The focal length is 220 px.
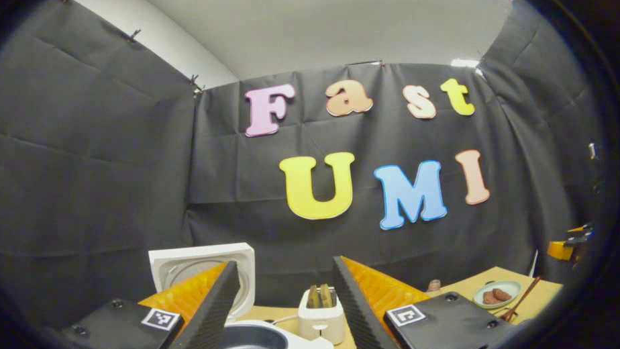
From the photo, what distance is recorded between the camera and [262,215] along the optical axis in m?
0.998

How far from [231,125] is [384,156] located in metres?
0.882

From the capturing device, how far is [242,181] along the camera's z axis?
1064mm

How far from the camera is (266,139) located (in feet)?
3.665

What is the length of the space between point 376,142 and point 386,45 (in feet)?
7.900

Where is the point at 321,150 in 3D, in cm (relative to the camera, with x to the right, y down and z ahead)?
(5.6, -13.6, 104.7)

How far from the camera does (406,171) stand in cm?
95.5

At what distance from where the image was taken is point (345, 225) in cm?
93.8

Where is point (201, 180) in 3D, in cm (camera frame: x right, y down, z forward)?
(-60.7, 4.5, 109.5)

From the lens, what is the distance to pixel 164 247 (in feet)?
2.723

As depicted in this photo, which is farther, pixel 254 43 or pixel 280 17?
pixel 254 43

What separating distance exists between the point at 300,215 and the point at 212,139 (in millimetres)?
732

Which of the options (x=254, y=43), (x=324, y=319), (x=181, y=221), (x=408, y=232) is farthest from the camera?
(x=254, y=43)

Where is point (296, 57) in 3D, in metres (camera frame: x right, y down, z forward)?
(-0.151, -1.945, 2.707)

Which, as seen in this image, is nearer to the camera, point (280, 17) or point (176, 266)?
point (176, 266)

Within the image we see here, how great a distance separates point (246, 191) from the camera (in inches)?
41.08

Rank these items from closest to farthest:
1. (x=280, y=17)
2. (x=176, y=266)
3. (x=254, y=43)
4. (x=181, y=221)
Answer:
(x=176, y=266), (x=181, y=221), (x=280, y=17), (x=254, y=43)

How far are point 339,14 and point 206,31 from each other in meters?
1.748

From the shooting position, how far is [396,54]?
8.179 ft

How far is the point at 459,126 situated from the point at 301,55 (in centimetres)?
256.0

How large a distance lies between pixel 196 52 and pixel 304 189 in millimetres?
2686

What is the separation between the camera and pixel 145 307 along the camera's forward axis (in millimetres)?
59

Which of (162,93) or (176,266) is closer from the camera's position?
(176,266)
